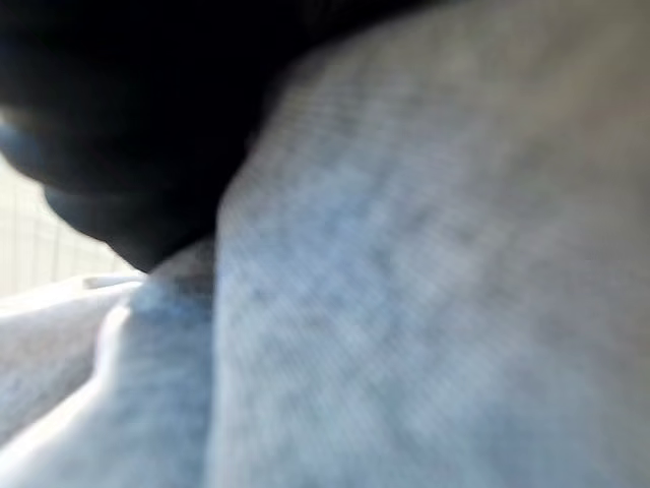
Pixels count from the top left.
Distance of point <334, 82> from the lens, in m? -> about 0.062m
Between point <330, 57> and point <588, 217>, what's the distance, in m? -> about 0.052m
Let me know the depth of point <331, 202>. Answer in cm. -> about 6.2cm
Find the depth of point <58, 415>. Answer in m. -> about 0.061m
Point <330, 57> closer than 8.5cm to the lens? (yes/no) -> yes
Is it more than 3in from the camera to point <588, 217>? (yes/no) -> no
